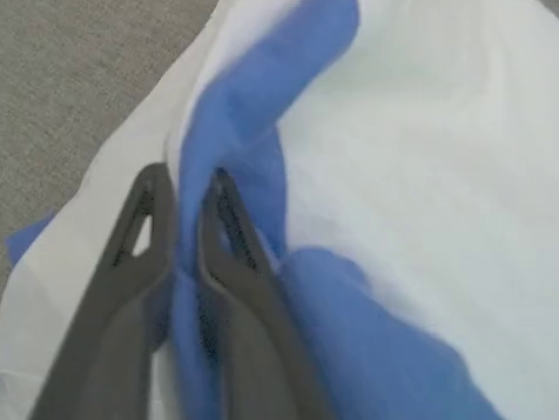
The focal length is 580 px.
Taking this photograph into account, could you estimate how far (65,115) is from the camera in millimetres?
211

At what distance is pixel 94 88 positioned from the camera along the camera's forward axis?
214mm

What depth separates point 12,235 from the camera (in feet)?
0.639

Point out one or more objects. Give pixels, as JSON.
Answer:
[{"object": "blue sleeve", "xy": [254, 94]}, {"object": "white cloth", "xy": [500, 165]}]

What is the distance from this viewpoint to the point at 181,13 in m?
0.224

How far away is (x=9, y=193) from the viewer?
0.201 m
